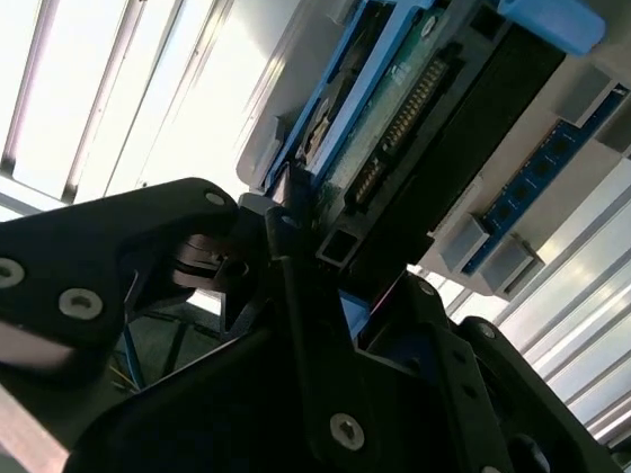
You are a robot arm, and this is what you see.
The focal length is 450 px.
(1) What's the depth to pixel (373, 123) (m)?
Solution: about 0.120 metres
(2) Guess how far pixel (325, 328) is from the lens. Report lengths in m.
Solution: about 0.086 metres
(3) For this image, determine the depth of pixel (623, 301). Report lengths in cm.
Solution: about 34.4 centimetres
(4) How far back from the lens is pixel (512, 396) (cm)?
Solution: about 11.0 centimetres
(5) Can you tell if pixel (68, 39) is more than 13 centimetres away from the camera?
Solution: yes
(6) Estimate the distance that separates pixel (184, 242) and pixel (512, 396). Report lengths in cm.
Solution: about 8.9 centimetres
